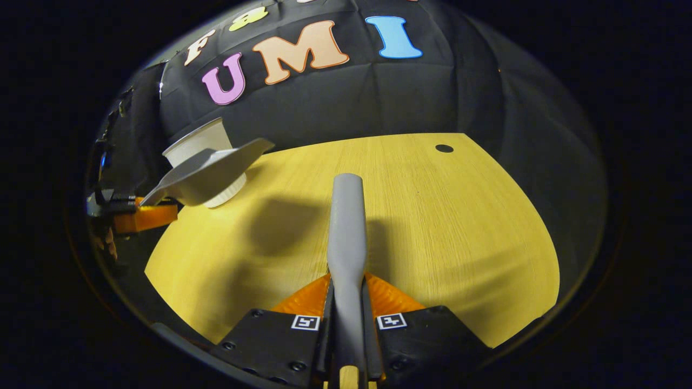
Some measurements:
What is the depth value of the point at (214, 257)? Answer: 27.0cm
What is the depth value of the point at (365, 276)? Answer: 12.2cm
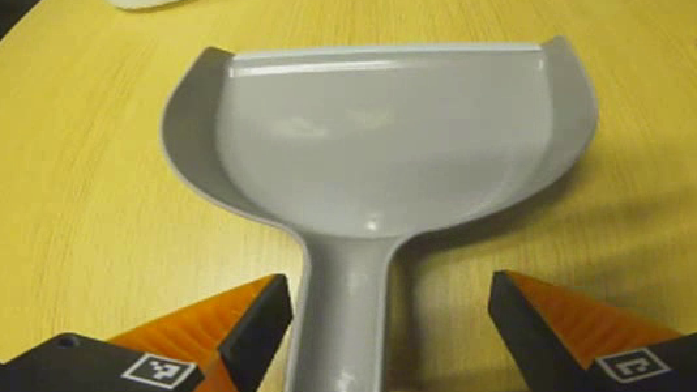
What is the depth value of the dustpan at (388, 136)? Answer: 22.5cm
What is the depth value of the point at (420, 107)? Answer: 22.8cm
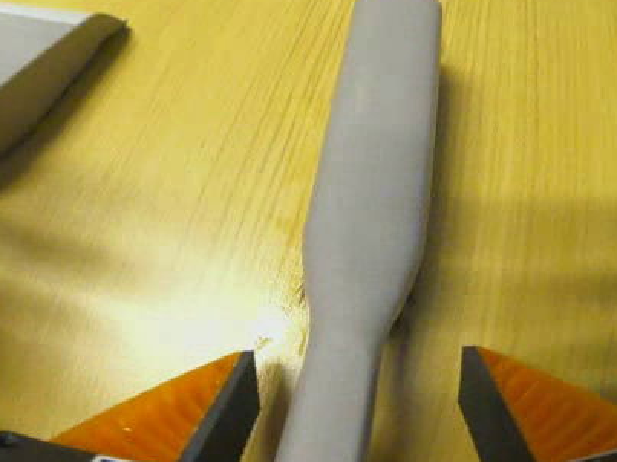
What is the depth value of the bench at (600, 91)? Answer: 20.9cm
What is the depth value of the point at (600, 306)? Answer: 17.5cm
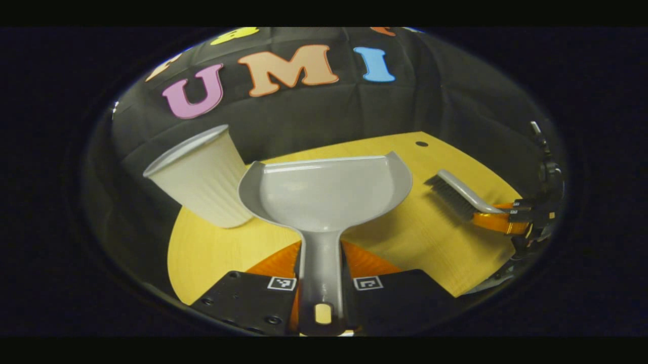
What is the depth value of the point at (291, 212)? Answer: 17.8cm
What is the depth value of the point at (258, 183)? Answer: 20.0cm
